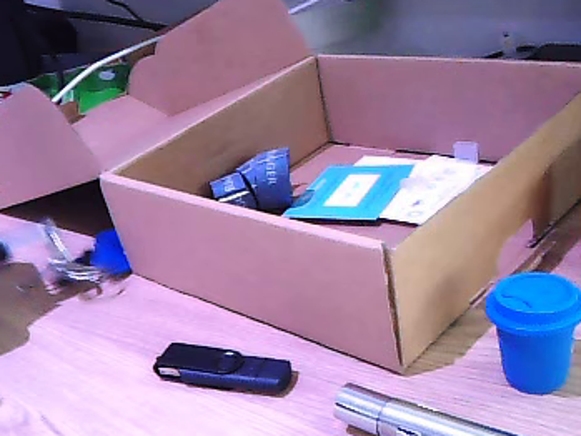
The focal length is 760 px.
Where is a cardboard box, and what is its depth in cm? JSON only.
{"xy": [283, 94], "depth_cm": 52.4}
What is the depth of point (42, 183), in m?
0.525
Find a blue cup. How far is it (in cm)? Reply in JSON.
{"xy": [535, 310], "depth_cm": 29.4}
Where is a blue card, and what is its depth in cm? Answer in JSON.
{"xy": [353, 193], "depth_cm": 48.7}
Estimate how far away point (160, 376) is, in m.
0.381
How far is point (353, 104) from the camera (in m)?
0.534
